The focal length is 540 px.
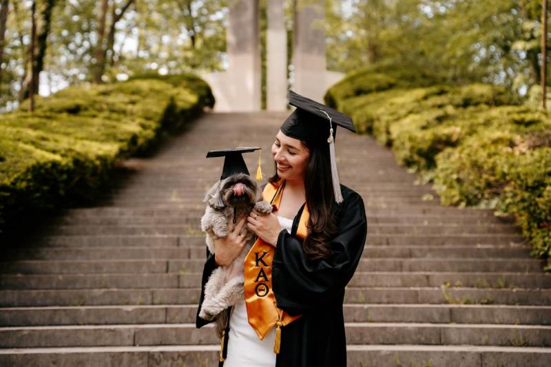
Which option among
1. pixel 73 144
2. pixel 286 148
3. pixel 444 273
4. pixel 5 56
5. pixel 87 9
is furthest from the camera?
pixel 87 9

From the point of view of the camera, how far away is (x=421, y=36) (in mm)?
16469

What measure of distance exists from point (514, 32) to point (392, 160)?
433cm

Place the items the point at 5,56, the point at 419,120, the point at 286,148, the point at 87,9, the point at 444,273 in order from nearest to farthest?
the point at 286,148 < the point at 444,273 < the point at 419,120 < the point at 5,56 < the point at 87,9

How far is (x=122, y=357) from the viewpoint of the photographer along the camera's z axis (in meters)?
4.45

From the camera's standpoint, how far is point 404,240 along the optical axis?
22.0 ft

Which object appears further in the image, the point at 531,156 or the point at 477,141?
the point at 477,141

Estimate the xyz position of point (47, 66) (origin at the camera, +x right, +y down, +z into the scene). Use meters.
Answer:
(-9.50, -4.88, 22.42)

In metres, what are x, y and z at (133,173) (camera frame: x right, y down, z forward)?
(-2.78, -0.20, 10.52)

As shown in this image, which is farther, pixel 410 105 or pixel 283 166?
pixel 410 105

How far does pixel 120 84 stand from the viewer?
585 inches

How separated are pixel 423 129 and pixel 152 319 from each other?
693cm

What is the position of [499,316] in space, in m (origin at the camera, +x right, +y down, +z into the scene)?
(2.15, 1.27, 5.15)

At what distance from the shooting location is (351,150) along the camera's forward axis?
1214 centimetres

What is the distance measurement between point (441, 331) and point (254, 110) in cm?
1834

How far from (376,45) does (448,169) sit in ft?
35.7

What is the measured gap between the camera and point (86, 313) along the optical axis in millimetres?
5145

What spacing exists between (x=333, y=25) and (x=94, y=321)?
14368 millimetres

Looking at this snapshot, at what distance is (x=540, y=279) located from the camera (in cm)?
578

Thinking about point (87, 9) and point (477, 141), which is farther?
point (87, 9)

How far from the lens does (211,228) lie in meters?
2.36

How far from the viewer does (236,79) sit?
22.5m

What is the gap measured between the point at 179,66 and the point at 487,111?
15.2 m
